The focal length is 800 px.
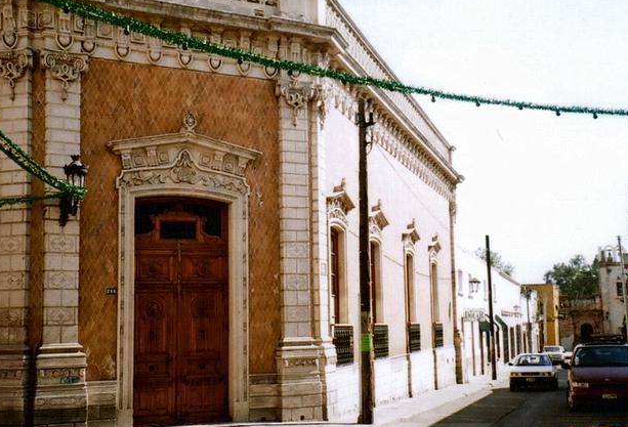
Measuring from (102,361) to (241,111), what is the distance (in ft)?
16.2

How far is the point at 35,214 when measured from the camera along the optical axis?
12566 millimetres

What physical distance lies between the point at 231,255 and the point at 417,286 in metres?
10.9

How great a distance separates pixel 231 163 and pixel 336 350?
14.2 feet

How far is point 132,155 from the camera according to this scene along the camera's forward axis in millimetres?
13287

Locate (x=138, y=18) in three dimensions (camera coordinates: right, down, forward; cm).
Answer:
(-296, -328, 1345)

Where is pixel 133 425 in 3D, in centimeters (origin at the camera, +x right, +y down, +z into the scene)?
(-296, 348, 1305)

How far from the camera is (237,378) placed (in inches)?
540

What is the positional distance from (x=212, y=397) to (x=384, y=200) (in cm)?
856

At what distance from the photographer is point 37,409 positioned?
11964mm

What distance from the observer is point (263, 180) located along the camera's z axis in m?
14.4

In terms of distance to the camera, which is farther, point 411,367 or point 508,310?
point 508,310

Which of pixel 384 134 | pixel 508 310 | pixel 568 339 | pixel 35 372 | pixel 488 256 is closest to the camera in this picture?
pixel 35 372

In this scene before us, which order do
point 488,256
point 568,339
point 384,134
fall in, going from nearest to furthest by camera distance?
point 384,134 < point 488,256 < point 568,339

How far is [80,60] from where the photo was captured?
12926mm

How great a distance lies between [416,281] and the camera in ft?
77.7

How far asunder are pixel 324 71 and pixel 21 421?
22.8ft

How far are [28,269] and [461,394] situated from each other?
1461 centimetres

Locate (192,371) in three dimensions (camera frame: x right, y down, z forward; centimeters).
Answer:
(-210, 271, 1369)

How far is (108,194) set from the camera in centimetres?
1309

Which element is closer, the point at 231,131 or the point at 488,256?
the point at 231,131

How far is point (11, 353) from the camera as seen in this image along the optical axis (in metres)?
12.2

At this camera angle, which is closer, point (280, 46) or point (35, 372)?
point (35, 372)
